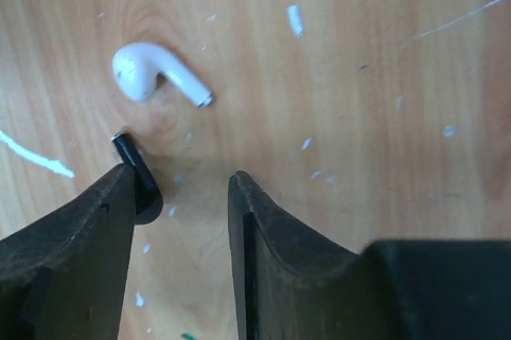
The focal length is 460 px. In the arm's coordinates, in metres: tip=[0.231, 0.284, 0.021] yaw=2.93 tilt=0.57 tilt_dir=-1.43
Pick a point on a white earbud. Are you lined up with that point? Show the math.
White earbud: at (141, 59)
Going straight down, the gripper lands at: (185, 167)
Gap right in the image ~ -0.009 m
Gap up in the image ~ 0.039 m
Image right, in the arm's axes = (cos(yaw), sin(yaw)) = (cos(2.93), sin(2.93)) = (-0.978, 0.210)
Image up, in the arm's axes = (-sin(yaw), cos(yaw)) = (-0.210, -0.978)
Move = gap right * image right + gap up * image up = -0.009 * (-0.978, 0.210) + 0.039 * (-0.210, -0.978) = (0.001, -0.040) m
New position = tip + move = (0.231, 0.284) + (0.001, -0.040) = (0.232, 0.244) m
Length of the move = sqrt(0.001**2 + (-0.040)**2) = 0.040 m
Lined up (within 0.02 m)? 0.040 >= 0.02, so no
